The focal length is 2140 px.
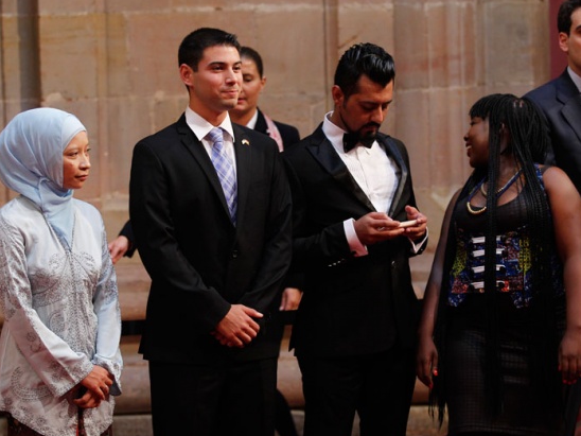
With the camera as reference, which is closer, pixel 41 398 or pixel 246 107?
pixel 41 398

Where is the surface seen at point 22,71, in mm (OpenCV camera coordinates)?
(-1467, -802, 11737)

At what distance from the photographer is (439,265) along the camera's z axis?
8148 mm

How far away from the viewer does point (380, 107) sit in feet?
26.6

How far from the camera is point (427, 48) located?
465 inches

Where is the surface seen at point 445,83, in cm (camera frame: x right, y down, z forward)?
(86, -74, 1179)

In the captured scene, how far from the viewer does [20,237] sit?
23.9ft

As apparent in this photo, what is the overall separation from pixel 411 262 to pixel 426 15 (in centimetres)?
139

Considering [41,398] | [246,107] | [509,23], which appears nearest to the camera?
[41,398]

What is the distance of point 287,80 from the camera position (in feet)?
38.6

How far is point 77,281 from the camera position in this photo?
740 centimetres

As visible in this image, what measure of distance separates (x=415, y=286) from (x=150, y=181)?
4009 millimetres

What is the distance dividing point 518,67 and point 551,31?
0.88 m

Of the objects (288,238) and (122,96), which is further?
(122,96)

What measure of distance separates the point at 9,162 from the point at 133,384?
3969mm

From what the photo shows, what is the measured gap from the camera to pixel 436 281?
8099mm

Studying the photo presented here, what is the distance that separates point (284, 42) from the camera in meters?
11.7

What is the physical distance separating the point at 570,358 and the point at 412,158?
4.21 metres

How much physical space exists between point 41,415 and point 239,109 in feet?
10.3

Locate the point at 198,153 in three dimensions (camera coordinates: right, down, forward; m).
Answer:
(-0.33, -0.24, 7.79)

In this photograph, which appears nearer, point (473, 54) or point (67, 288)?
point (67, 288)

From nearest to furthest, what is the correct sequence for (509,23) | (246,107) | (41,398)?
(41,398) → (246,107) → (509,23)

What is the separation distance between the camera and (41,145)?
24.4 ft
